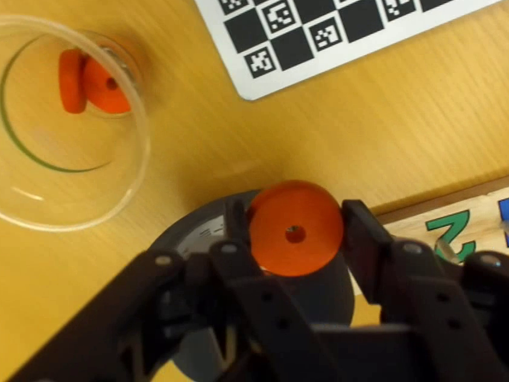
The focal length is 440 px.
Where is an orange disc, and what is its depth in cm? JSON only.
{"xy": [294, 215], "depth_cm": 16.0}
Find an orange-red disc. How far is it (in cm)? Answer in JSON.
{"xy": [104, 93], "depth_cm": 25.9}
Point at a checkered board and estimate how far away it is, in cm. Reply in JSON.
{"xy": [305, 6], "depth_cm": 24.4}
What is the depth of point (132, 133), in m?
0.30
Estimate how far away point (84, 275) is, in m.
0.36
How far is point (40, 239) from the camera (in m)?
0.35
